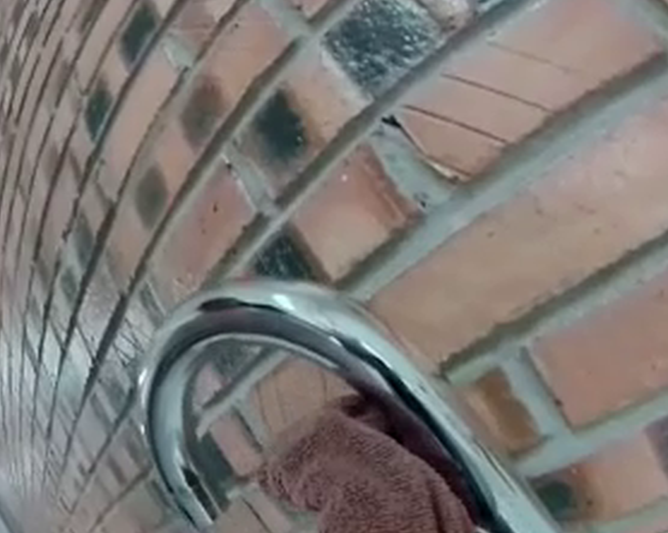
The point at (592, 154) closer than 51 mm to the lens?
No.

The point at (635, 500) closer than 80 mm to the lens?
No.

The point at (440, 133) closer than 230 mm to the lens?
Yes.

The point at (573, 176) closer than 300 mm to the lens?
Yes.

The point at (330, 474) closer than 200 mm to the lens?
Yes.

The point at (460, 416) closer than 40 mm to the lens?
No.

